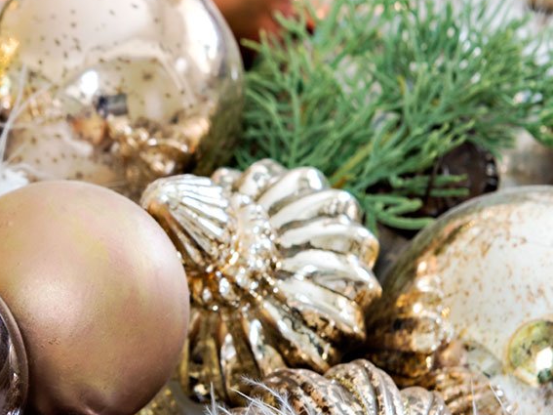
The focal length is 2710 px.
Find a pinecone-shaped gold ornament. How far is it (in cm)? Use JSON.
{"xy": [265, 272], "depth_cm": 80.0}
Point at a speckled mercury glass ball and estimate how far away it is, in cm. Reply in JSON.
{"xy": [100, 72], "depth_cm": 85.2}
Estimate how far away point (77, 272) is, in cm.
74.5
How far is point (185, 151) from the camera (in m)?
0.86
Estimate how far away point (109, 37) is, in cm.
85.4
